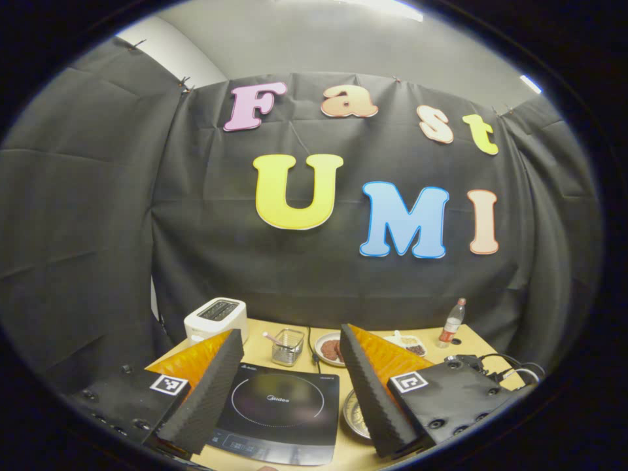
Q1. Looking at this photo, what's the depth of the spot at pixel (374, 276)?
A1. 79.7 centimeters

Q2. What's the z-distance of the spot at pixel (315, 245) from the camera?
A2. 80.3 centimeters

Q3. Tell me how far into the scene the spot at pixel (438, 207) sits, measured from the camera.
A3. 76.9 centimeters

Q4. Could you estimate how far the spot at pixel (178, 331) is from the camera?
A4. 87.3 centimeters

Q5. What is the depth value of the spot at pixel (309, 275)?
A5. 81.5 centimeters

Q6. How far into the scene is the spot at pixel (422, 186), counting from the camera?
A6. 78.4 centimeters

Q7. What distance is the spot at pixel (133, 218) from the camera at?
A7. 64.3 centimeters

